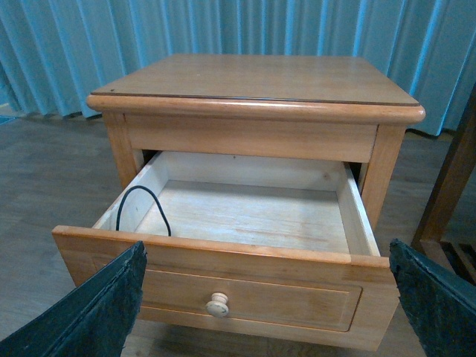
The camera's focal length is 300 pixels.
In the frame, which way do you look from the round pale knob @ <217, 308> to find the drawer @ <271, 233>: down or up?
up

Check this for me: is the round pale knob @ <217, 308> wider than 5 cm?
No

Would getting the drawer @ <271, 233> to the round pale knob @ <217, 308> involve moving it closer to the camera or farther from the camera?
closer

